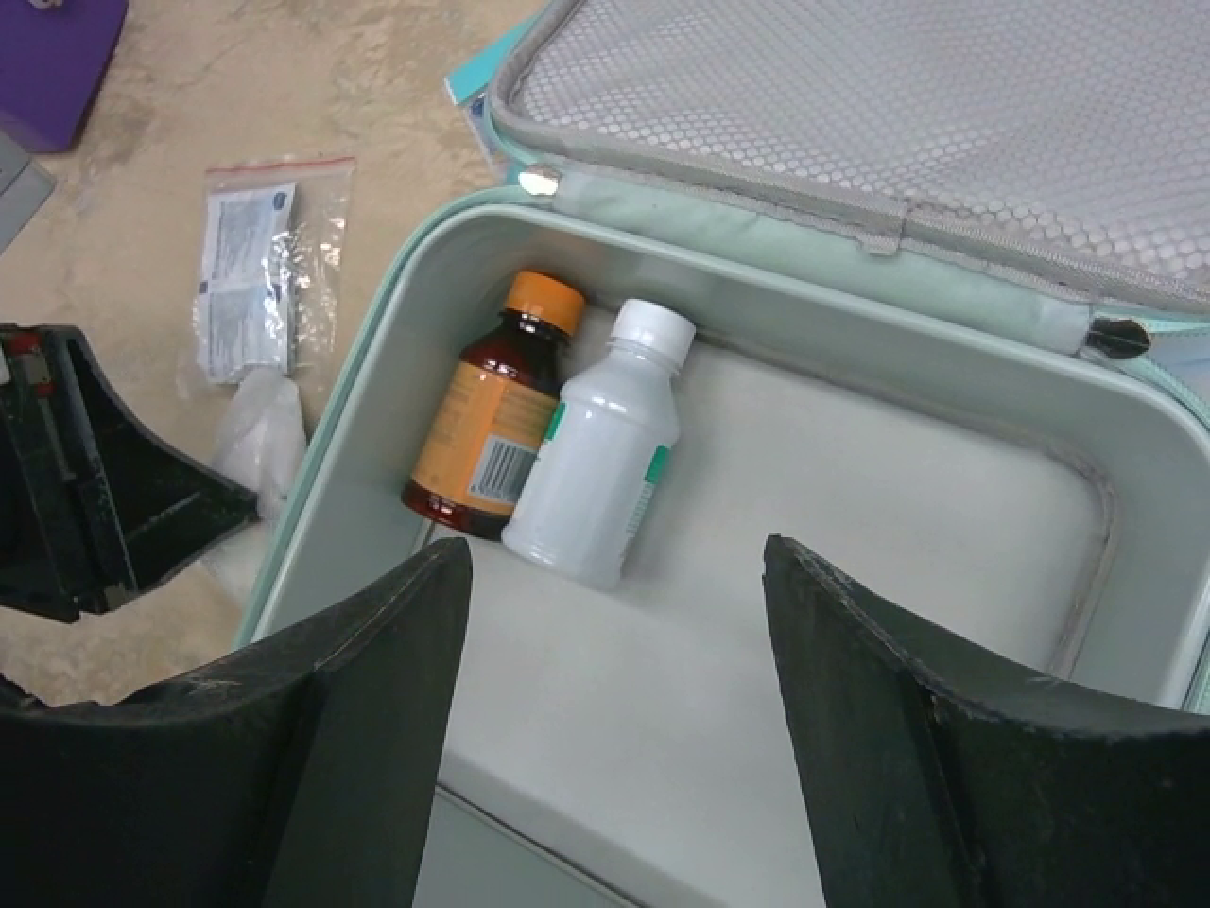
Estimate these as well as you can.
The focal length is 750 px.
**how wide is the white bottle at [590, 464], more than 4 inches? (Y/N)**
N

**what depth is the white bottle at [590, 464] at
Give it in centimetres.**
25.3 centimetres

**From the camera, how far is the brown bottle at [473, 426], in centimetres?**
26.6 centimetres

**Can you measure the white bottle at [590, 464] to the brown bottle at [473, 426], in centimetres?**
4.6 centimetres

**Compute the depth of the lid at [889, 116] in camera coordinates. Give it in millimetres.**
211 millimetres

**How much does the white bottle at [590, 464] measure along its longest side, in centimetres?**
9.8 centimetres

